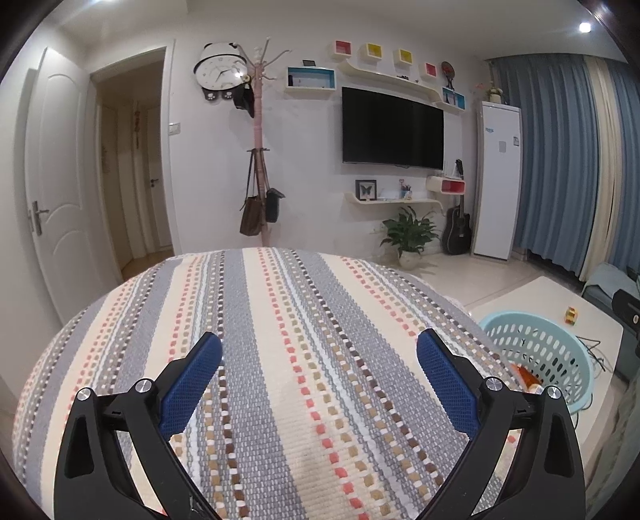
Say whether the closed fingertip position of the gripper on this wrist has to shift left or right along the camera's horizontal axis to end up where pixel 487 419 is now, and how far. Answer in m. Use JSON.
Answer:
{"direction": "right", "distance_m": 0.047}

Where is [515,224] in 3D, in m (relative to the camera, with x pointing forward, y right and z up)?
(1.934, 2.028, 0.430)

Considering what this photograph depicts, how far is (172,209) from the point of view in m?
1.486

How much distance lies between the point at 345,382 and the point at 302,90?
1.825m

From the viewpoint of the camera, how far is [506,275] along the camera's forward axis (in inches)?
73.57

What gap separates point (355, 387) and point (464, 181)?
8.259 ft

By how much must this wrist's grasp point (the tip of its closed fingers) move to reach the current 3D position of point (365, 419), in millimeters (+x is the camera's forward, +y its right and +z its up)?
(28, 34, -81)

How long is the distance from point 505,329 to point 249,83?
5.626 ft

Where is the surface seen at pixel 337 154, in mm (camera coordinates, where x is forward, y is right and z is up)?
(1730, 126, 846)

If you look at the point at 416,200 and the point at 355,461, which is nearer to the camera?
the point at 355,461

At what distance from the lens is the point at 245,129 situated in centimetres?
144.3

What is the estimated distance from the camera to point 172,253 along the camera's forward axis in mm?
2494

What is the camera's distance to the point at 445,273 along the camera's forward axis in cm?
197.0

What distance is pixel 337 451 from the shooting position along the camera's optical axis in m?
0.135

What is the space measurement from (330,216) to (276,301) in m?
1.655

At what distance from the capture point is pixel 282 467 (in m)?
0.122

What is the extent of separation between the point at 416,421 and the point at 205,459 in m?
0.159

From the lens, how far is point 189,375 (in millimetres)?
76

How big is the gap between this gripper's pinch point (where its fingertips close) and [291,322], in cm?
14.5

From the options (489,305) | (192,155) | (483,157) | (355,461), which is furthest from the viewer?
(483,157)

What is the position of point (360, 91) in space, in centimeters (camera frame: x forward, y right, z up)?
(151.4, 30.6, 132.9)

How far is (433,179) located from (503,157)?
33.92 inches

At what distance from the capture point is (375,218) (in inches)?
80.01

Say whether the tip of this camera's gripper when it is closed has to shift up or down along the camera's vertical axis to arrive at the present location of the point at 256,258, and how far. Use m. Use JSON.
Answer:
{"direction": "up", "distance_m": 0.048}

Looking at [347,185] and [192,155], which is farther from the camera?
[347,185]

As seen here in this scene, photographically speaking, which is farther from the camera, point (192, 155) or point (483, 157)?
point (483, 157)

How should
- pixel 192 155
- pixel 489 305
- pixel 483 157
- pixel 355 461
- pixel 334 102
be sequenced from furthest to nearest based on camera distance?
pixel 483 157 > pixel 334 102 > pixel 192 155 > pixel 489 305 > pixel 355 461
